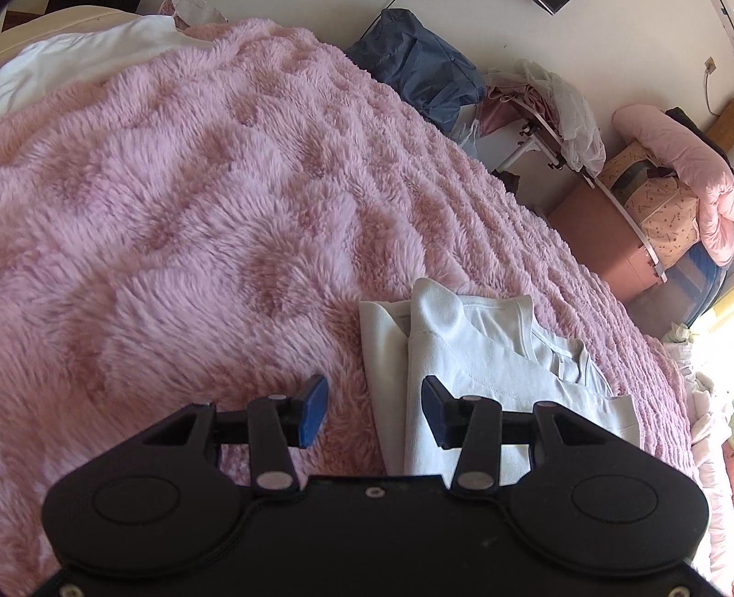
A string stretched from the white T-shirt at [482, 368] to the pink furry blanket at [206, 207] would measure 22cm.
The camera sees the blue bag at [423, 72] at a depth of 105cm.
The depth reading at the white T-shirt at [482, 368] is 25cm.
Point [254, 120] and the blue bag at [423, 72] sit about 110cm from each other.
